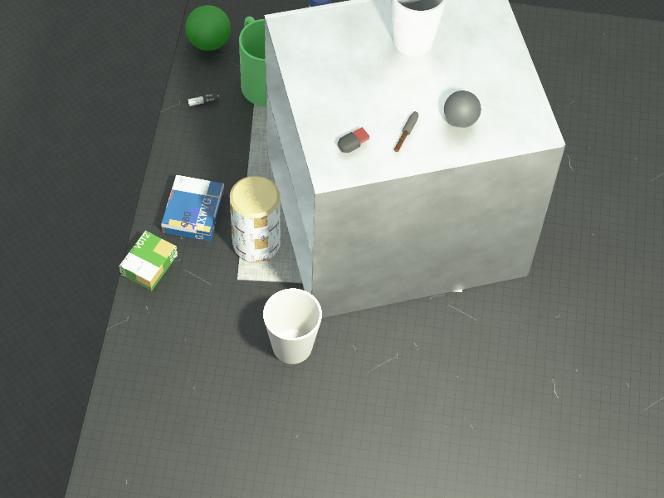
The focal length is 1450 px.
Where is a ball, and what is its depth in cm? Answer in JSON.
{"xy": [207, 27], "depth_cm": 212.5}
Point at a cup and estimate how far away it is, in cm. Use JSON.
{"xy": [292, 322], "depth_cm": 192.2}
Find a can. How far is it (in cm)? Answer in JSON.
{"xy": [256, 218], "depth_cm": 188.8}
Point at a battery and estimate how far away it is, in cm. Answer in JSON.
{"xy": [202, 99], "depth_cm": 211.9}
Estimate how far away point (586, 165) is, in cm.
208.8
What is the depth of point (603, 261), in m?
2.006
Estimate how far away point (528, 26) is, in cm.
221.8
